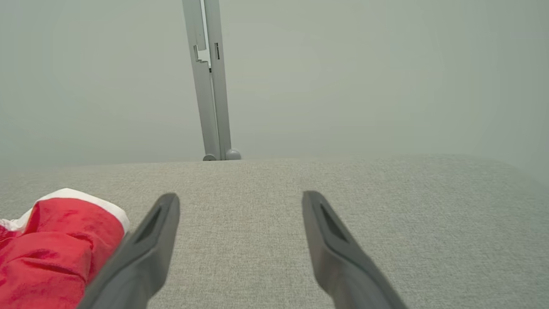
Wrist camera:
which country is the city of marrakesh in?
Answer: morocco
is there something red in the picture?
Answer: yes, there's a red fabric item with a white edge on the left.
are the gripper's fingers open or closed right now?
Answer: they're open
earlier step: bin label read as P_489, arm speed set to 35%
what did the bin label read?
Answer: P_489
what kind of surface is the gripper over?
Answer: it's over a plain grey surface that looks like woven fabric.
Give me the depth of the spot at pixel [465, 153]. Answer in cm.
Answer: 81.2
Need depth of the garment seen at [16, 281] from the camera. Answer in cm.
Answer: 19.6
